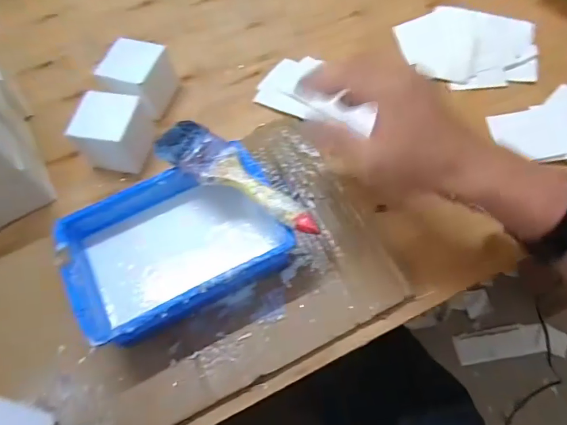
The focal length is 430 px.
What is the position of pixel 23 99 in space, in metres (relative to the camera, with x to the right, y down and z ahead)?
(-0.351, -0.153, 0.586)

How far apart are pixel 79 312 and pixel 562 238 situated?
0.40 m

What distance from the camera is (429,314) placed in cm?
117.0

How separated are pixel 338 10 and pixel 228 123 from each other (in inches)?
10.48

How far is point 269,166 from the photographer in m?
0.51

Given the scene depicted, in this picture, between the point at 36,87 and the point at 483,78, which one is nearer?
the point at 483,78

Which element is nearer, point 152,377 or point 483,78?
point 152,377

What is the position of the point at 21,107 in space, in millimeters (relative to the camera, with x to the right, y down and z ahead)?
(-345, -138, 573)

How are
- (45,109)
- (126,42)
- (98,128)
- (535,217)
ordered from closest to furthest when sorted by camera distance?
(535,217) < (98,128) < (126,42) < (45,109)

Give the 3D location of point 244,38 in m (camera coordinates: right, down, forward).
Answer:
(-0.056, -0.249, 0.623)

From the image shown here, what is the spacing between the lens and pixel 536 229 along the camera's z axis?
33.2 cm

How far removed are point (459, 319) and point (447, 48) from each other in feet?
2.69

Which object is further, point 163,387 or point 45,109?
point 45,109

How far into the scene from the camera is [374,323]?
0.42 m

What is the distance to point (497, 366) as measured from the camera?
112.3 centimetres

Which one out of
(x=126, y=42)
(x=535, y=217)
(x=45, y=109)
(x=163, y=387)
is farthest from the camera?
(x=45, y=109)

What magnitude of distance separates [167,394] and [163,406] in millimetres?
10

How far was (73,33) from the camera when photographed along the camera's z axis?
2.097 ft

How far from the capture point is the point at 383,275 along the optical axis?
44.0cm

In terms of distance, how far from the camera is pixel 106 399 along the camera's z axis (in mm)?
406

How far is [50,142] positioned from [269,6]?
0.37 metres

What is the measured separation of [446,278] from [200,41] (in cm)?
45.5

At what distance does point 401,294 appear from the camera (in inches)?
16.85
